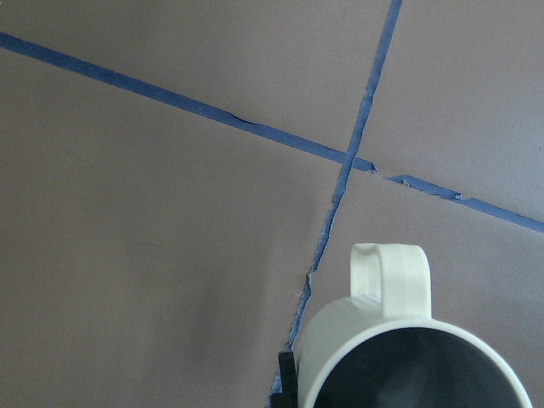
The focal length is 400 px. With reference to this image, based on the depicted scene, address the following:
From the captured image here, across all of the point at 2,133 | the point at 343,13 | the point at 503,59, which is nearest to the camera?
the point at 2,133

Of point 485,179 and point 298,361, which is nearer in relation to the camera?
point 298,361

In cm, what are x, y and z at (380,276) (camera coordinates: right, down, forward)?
(4.5, 3.0, 16.6)

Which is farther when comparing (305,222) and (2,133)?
(305,222)

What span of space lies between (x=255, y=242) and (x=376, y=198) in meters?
0.117

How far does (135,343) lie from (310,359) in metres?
0.204

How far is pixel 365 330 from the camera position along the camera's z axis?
0.510 ft

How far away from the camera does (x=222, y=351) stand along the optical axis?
13.40 inches

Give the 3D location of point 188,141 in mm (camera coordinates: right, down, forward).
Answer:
(-66, -51, 310)

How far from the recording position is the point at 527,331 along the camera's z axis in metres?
0.429

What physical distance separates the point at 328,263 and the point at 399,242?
7.2 cm

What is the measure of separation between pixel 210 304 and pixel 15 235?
155 mm

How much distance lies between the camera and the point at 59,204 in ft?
0.961

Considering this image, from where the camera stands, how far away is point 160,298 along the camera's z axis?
0.321m

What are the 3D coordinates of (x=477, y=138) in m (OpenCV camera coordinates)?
(0.196, -0.065, 0.379)

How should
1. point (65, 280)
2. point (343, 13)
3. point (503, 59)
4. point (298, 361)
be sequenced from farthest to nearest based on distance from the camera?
point (503, 59)
point (343, 13)
point (65, 280)
point (298, 361)

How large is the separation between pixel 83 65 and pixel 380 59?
9.37 inches

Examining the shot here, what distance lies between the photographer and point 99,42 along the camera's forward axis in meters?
0.285

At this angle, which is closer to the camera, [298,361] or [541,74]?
[298,361]

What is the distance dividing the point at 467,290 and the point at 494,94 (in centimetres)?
19.4

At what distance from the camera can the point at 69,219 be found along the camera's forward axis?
0.296m

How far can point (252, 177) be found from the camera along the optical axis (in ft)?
1.074

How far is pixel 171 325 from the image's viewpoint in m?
0.326
